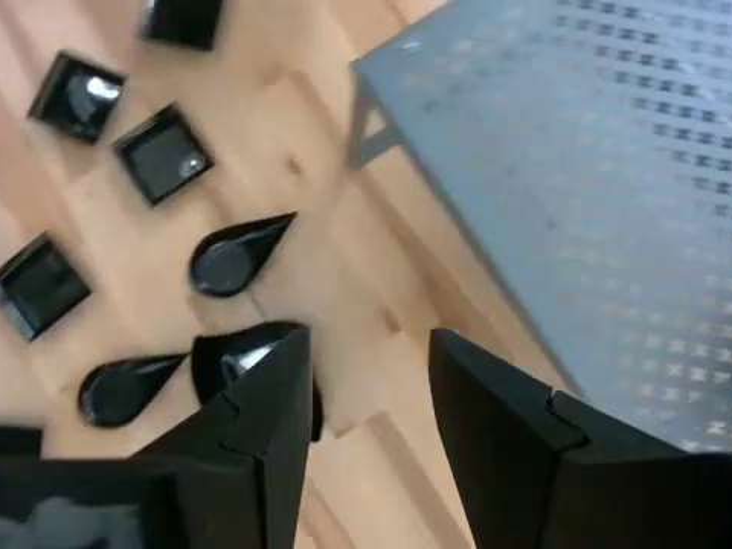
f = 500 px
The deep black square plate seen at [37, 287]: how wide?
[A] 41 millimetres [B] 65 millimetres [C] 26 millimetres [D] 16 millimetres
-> B
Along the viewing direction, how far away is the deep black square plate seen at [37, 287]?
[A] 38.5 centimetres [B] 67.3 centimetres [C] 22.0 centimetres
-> A
